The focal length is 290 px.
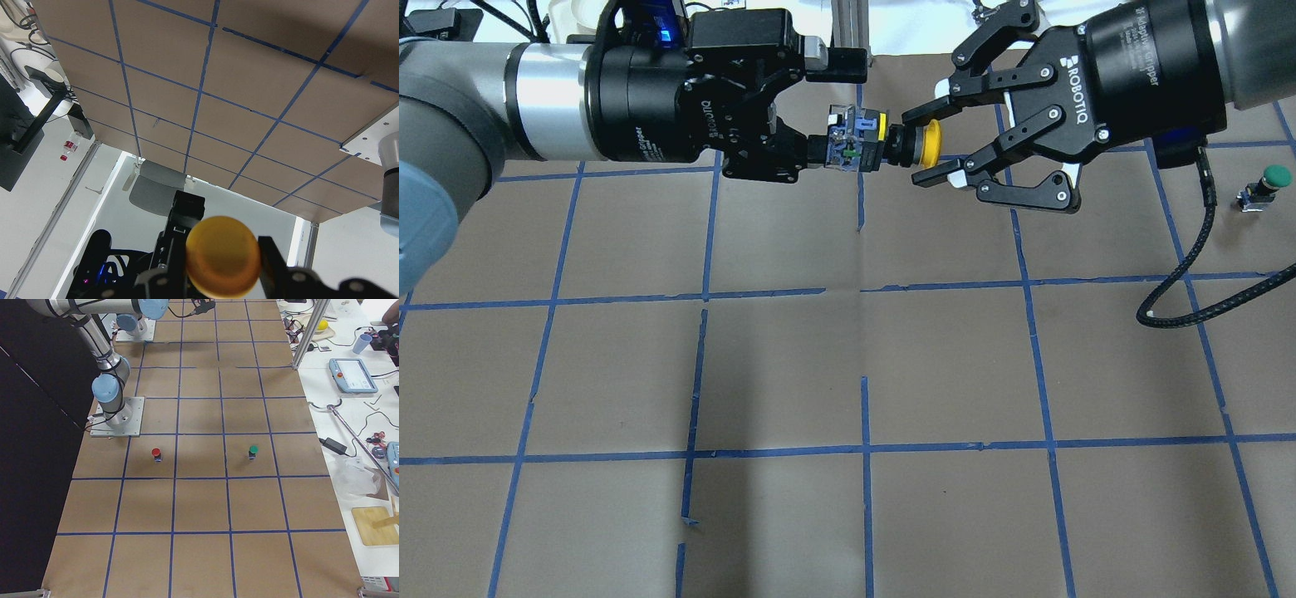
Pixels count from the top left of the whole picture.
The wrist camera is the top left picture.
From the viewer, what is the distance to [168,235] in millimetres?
250

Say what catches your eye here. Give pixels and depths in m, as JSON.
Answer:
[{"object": "cap", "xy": [222, 256], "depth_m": 0.136}]

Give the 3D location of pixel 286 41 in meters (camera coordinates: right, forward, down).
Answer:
(0.174, 0.590, -0.220)

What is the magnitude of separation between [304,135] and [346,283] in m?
0.794

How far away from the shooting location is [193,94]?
2.819 feet

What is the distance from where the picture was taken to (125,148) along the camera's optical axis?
144.9 cm

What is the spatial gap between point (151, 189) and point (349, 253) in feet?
5.506

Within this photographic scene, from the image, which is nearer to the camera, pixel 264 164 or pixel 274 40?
pixel 274 40

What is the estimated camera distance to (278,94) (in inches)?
29.08

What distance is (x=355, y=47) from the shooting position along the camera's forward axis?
551mm

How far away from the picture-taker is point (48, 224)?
1.289m

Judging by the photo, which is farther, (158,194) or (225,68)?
(158,194)

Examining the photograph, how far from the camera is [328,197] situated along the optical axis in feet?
3.815

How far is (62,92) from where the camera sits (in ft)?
4.111

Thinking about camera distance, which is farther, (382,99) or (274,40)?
(382,99)

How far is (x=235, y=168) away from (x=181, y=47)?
64.2 centimetres

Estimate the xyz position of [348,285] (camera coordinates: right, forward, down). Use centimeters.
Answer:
(5.3, 10.3, 4.8)

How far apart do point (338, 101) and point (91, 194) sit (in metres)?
2.220
